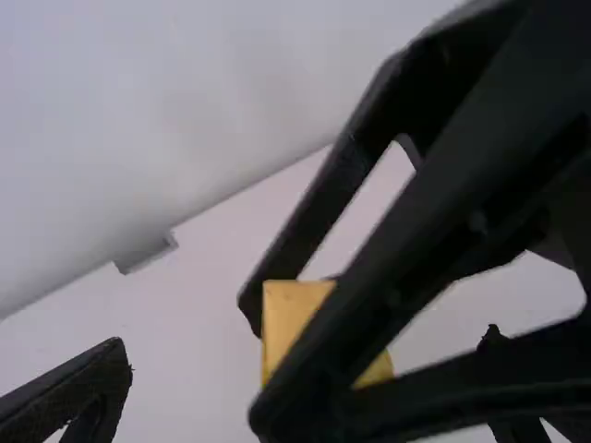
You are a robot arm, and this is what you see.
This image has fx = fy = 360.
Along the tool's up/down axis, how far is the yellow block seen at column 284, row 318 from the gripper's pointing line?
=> Up by 2.0 centimeters.
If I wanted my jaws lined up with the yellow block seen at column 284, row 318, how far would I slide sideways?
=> Left by 0.5 centimeters.
